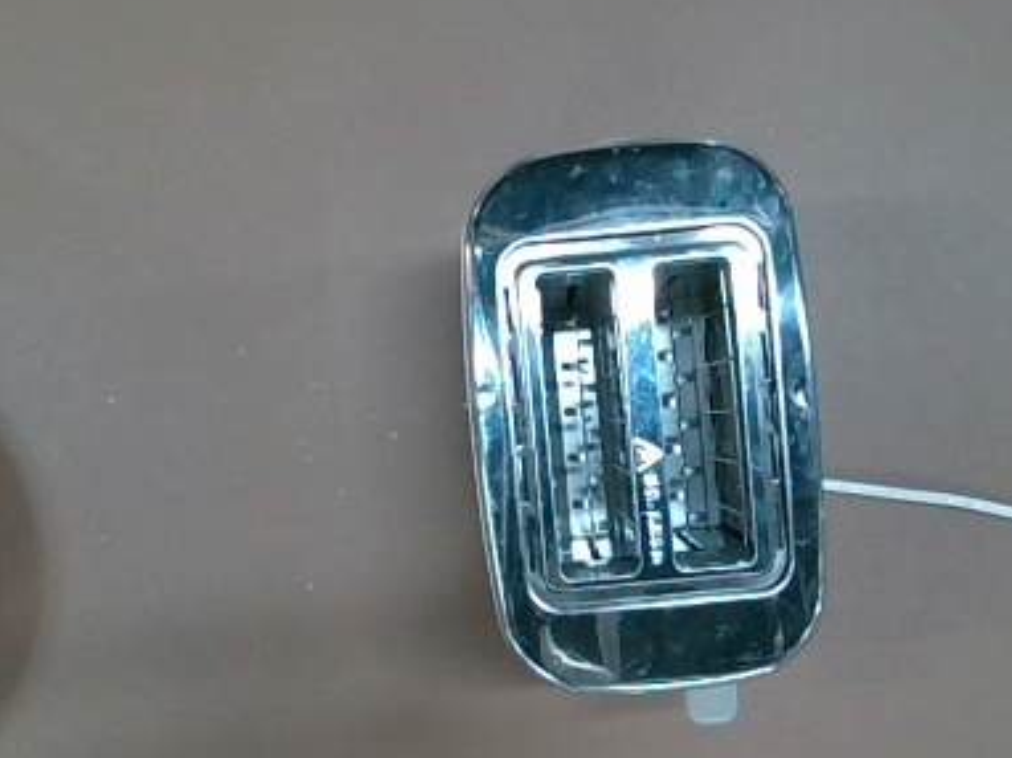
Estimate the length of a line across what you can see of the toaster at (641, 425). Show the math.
True size ≈ 15.5 cm
Edges: (476, 451), (816, 399)
Size in the image = sqrt((816 - 476)^2 + (451 - 399)^2) = 344 px
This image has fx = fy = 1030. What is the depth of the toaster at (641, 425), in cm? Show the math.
Distance = focal length * true size / size in the image = 1030 * 15.5 / 344 = 46.4 cm
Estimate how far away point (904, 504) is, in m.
0.636
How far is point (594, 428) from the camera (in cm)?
57.3
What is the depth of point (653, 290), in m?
0.463
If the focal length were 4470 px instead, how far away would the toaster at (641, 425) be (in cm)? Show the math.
Distance = focal length * true size / size in the image = 4470 * 15.5 / 344 = 201.4 cm
